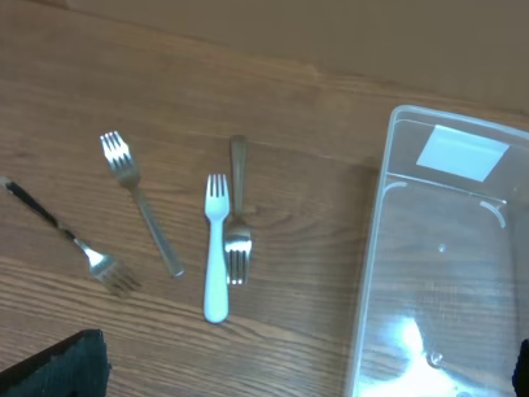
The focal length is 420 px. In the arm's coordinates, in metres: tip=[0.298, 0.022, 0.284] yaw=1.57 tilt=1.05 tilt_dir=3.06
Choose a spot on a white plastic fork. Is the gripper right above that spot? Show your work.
White plastic fork: at (215, 299)
Spot straight below the gripper: below the image
Error right in the image: about -0.052 m
Error up in the image: about 0.119 m
Image right, in the arm's axes = (cos(yaw), sin(yaw)) = (cos(1.57), sin(1.57)) = (0.001, 1.000)
Image up, in the arm's axes = (-sin(yaw), cos(yaw)) = (-1.000, 0.001)
Move = error right * image right + error up * image up = -0.052 * (0.001, 1.000) + 0.119 * (-1.000, 0.001) = (-0.119, -0.052) m
Target = tip + move = (0.298, 0.022) + (-0.119, -0.052) = (0.179, -0.030) m
Distance to move = sqrt((-0.119)^2 + (-0.052)^2) = 0.130 m
Lined up (within 0.02 m)? 0.130 >= 0.02, so no
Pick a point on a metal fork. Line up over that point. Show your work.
Metal fork: at (114, 148)
Spot straight below the gripper: below the image
Error right in the image: about -0.183 m
Error up in the image: about 0.281 m
Image right, in the arm's axes = (cos(yaw), sin(yaw)) = (cos(1.57), sin(1.57)) = (0.001, 1.000)
Image up, in the arm's axes = (-sin(yaw), cos(yaw)) = (-1.000, 0.001)
Move = error right * image right + error up * image up = -0.183 * (0.001, 1.000) + 0.281 * (-1.000, 0.001) = (-0.281, -0.183) m
Target = tip + move = (0.298, 0.022) + (-0.281, -0.183) = (0.017, -0.161) m
Distance to move = sqrt((-0.281)^2 + (-0.183)^2) = 0.335 m
Lined up before moving (within 0.02 m)? 0.335 >= 0.02, so no
